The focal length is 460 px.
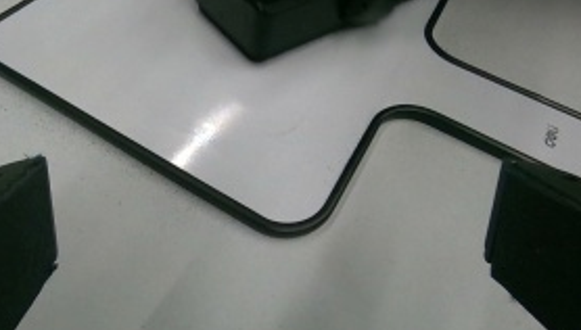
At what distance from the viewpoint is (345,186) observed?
16.4 cm

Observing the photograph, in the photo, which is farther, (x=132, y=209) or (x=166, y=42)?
(x=166, y=42)

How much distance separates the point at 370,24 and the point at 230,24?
74 mm

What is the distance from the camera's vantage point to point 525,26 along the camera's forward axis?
25.0cm

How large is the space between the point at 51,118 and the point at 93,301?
7.3 centimetres

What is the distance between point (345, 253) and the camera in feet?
0.503

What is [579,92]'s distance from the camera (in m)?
0.225

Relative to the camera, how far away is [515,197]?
0.085 m

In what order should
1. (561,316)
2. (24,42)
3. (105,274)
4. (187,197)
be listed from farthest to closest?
(24,42), (187,197), (105,274), (561,316)

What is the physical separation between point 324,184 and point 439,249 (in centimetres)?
4.3

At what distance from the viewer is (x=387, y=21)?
0.742 ft

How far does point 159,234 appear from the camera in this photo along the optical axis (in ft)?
0.470

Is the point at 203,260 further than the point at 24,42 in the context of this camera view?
No

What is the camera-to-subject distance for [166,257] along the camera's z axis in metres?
0.139

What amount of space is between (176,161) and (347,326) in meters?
0.077

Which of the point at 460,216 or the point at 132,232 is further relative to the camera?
the point at 460,216

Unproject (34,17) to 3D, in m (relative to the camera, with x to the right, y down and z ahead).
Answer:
(-0.113, -0.065, 0.184)

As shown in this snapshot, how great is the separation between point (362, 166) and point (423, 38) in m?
0.085

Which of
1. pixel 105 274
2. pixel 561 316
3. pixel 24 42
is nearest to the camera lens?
pixel 561 316

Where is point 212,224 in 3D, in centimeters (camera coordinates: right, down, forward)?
(-2.6, 2.0, 14.9)

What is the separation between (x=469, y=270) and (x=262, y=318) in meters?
0.071

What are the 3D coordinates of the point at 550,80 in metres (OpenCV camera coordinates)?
(0.120, -0.040, 0.226)

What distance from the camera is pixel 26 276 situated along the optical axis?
76 mm
